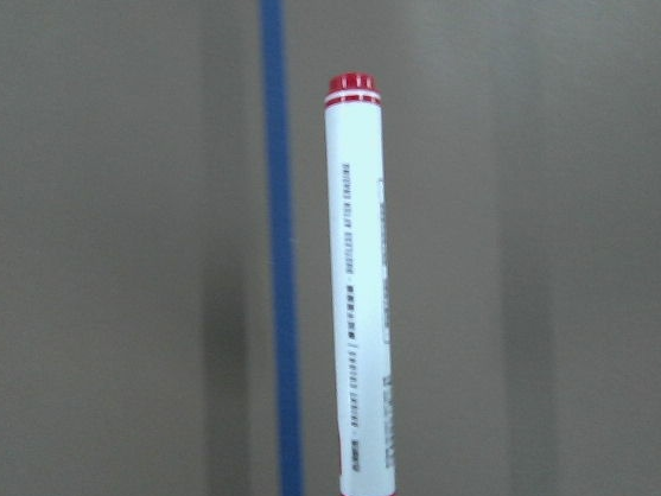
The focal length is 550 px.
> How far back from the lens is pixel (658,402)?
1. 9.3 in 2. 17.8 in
1
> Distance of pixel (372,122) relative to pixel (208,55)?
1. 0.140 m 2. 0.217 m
1
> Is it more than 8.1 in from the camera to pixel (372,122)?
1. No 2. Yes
1
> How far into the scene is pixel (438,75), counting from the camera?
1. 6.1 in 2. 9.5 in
2
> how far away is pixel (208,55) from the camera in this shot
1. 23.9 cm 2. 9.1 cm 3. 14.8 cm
1
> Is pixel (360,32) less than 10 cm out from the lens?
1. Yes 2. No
2
